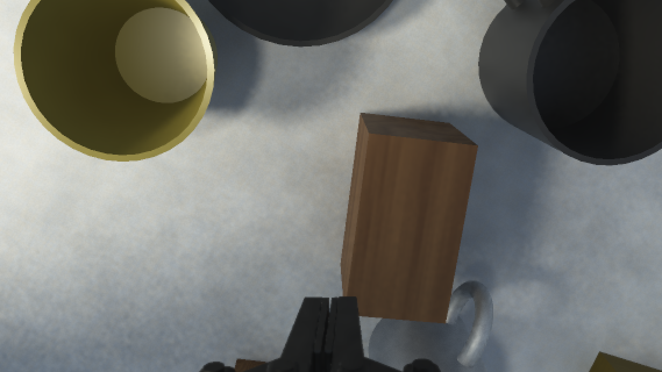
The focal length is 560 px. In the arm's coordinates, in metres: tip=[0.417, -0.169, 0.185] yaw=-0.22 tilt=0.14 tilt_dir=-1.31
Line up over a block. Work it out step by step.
Block: pixel (405, 216)
Spot straight below the gripper: (326, 169)
Offset right in the image ≈ 0.038 m
Offset up in the image ≈ -0.009 m
Image right, in the arm's axes = (cos(yaw), sin(yaw)) = (cos(-0.22), sin(-0.22)) = (0.976, -0.218)
Image up, in the arm's axes = (-sin(yaw), cos(yaw)) = (0.218, 0.976)
Move = offset right · image right + offset up · image up = 0.038 · (0.976, -0.218) + (-0.009) · (0.218, 0.976) = (0.035, -0.017) m
New position = tip + move = (0.417, -0.169) + (0.035, -0.017) = (0.452, -0.186) m
Length of the move = √(0.035² + (-0.017)²) = 0.039 m
Lined up to begin with (within 0.02 m)? 0.039 ≥ 0.02, so no
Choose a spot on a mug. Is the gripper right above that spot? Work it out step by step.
Mug: pixel (450, 357)
Spot straight below the gripper: (326, 169)
Offset right in the image ≈ 0.063 m
Offset up in the image ≈ -0.091 m
Image right, in the arm's axes = (cos(yaw), sin(yaw)) = (cos(-0.22), sin(-0.22)) = (0.976, -0.218)
Image up, in the arm's axes = (-sin(yaw), cos(yaw)) = (0.218, 0.976)
Move = offset right · image right + offset up · image up = 0.063 · (0.976, -0.218) + (-0.091) · (0.218, 0.976) = (0.042, -0.103) m
New position = tip + move = (0.417, -0.169) + (0.042, -0.103) = (0.459, -0.272) m
Length of the move = √(0.042² + (-0.103)²) = 0.111 m
Lined up (within 0.02 m)? 0.111 ≥ 0.02, so no
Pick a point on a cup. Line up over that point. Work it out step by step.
Cup: pixel (114, 62)
Spot straight below the gripper: (326, 169)
Offset right in the image ≈ -0.115 m
Offset up in the image ≈ 0.068 m
Image right, in the arm's axes = (cos(yaw), sin(yaw)) = (cos(-0.22), sin(-0.22)) = (0.976, -0.218)
Image up, in the arm's axes = (-sin(yaw), cos(yaw)) = (0.218, 0.976)
Move = offset right · image right + offset up · image up = -0.115 · (0.976, -0.218) + 0.068 · (0.218, 0.976) = (-0.097, 0.091) m
New position = tip + move = (0.417, -0.169) + (-0.097, 0.091) = (0.320, -0.078) m
Length of the move = √((-0.097)² + 0.091²) = 0.133 m
Lined up to begin with (within 0.02 m)? 0.133 ≥ 0.02, so no
